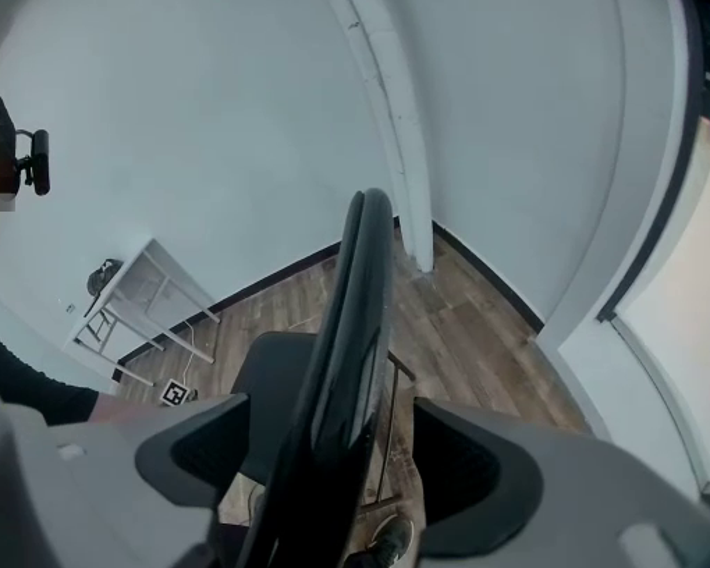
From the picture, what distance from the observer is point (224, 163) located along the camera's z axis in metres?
0.932

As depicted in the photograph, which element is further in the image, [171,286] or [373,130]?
[171,286]

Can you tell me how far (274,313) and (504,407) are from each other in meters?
1.303

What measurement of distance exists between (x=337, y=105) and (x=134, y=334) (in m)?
2.617

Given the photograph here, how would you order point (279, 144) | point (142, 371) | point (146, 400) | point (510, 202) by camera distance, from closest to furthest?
point (510, 202) < point (279, 144) < point (146, 400) < point (142, 371)

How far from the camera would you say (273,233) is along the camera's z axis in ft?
4.208

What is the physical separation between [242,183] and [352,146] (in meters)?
0.653

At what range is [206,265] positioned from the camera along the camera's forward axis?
4.156 ft

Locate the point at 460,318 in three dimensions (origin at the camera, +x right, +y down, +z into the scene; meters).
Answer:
(0.489, 0.152, 0.930)

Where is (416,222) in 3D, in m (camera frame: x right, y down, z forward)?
(0.291, -0.289, 0.962)

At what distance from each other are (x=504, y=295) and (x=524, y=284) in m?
0.147

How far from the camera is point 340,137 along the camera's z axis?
103.5 cm

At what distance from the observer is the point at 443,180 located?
3.338 ft

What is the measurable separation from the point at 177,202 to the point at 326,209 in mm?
921

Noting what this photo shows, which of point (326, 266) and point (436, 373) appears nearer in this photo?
point (436, 373)

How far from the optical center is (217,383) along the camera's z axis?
1.050 metres

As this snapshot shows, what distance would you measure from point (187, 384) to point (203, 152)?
4.937 feet

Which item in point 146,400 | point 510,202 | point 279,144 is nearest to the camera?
point 510,202

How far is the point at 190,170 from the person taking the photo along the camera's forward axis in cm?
87.9

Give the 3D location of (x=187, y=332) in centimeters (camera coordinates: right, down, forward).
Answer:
(-150.0, 42.1, 150.8)

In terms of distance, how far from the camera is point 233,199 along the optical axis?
1070 millimetres

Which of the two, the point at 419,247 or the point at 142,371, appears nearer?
the point at 419,247

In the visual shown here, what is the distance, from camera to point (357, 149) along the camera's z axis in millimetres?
1106
